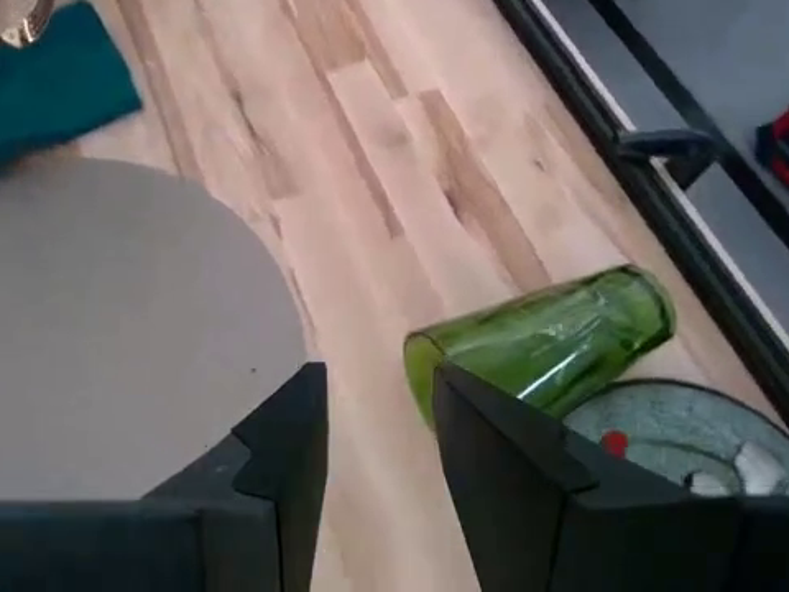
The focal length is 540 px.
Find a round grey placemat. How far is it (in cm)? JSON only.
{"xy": [55, 328], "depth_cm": 38.8}
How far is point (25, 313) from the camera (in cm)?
39.2
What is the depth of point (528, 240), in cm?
42.0
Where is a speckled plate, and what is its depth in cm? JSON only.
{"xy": [687, 426], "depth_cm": 35.1}
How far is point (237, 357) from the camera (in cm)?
38.2
